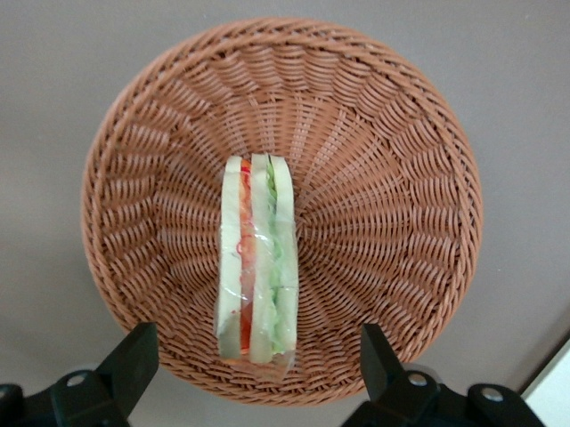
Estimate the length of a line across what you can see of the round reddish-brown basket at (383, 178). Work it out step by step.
Physical size: about 28.8 cm
Opposite edges: (111, 310), (450, 112)
Apparent size = sqrt((450 - 111)^2 + (310 - 112)^2) = 393 px
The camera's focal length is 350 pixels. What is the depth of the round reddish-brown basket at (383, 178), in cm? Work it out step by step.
Distance = focal length * physical size / apparent size = 350 * 28.8 / 393 = 25.6 cm
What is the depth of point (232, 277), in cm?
20.4
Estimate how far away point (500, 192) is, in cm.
28.9
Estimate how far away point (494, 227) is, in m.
0.296
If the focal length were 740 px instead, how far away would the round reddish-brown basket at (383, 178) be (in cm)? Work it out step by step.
Distance = focal length * physical size / apparent size = 740 * 28.8 / 393 = 54.2 cm
